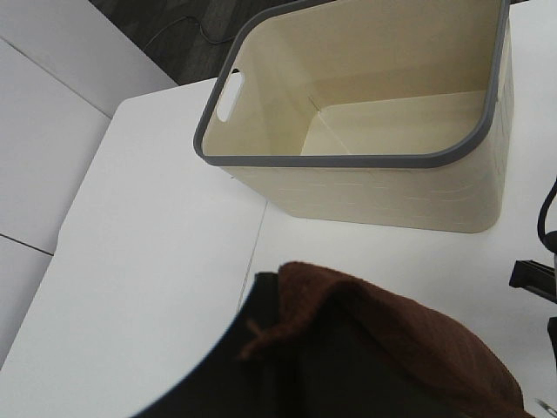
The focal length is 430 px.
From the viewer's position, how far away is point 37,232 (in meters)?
1.02

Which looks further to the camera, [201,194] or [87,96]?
[87,96]

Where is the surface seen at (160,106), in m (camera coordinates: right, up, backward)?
(-0.292, 0.209, -1.082)

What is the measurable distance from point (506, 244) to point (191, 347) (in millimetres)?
476

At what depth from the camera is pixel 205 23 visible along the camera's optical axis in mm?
2752

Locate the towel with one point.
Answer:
[435, 340]

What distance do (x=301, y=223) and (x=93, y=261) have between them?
0.51 metres

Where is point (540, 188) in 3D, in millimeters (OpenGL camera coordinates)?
(311, 2, -513)

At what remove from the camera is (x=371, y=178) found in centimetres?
45.6

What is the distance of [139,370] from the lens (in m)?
0.71

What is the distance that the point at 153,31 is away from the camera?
3086 mm

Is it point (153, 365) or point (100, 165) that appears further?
point (100, 165)

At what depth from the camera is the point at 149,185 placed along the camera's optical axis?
37.22 inches

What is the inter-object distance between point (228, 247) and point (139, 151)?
43.4 centimetres

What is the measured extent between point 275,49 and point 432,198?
1.152 feet

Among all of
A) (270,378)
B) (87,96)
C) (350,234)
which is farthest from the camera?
(87,96)

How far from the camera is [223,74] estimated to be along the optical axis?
62.6cm

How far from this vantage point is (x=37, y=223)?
3.347 feet
